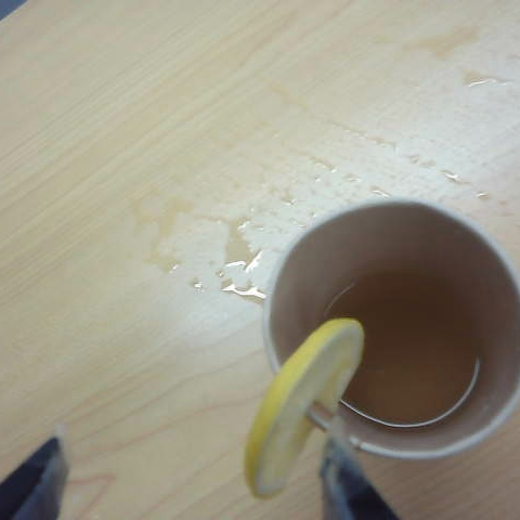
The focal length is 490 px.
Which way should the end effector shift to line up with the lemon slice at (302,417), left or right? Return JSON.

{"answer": "right"}

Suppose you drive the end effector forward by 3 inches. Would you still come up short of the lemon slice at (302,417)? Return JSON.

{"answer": false}

